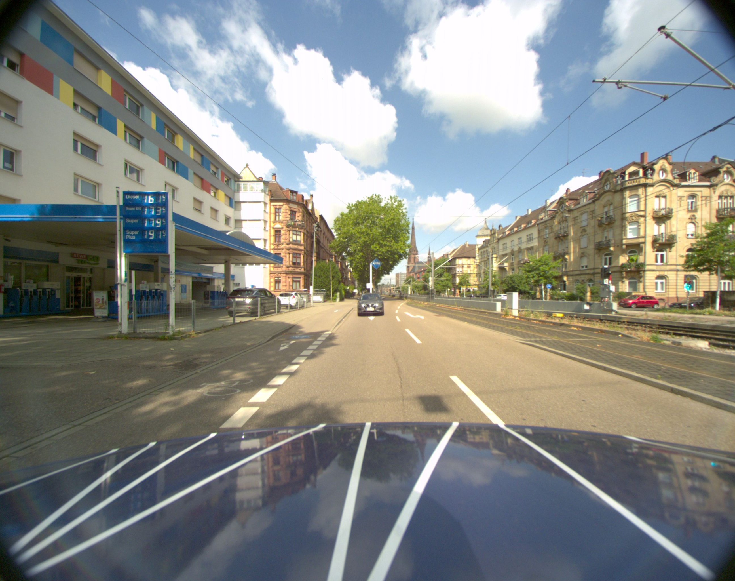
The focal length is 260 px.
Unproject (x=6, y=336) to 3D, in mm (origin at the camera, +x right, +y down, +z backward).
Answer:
(-12638, 1500, -9005)

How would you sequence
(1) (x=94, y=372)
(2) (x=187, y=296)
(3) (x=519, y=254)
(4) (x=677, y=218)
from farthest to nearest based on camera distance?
(3) (x=519, y=254) > (4) (x=677, y=218) > (2) (x=187, y=296) > (1) (x=94, y=372)

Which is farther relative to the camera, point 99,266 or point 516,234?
point 516,234

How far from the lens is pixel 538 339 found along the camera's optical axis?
8.46 metres

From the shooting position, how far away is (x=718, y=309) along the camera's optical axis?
64.3 feet

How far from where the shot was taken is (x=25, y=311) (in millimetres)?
14199

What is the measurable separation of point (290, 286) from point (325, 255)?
26062 mm

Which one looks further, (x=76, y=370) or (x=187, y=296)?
(x=187, y=296)

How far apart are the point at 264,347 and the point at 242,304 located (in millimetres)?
4033

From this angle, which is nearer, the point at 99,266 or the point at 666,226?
the point at 99,266

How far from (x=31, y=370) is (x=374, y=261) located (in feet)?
142

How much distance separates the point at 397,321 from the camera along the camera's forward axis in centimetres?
1432

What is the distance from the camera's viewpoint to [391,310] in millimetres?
23014

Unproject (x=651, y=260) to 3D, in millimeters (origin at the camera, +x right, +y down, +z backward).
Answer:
(38035, -4495, -34702)

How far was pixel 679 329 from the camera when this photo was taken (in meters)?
12.6

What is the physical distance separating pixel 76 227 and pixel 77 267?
372 inches

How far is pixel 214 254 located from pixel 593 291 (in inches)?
1815

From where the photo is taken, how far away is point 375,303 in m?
17.9

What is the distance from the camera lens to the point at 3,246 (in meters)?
13.5

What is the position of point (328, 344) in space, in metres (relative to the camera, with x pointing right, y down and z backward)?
(-1.34, 1.68, -8.56)

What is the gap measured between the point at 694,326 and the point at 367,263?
1832 inches

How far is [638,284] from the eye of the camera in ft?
116

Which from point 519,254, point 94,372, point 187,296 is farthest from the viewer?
point 519,254
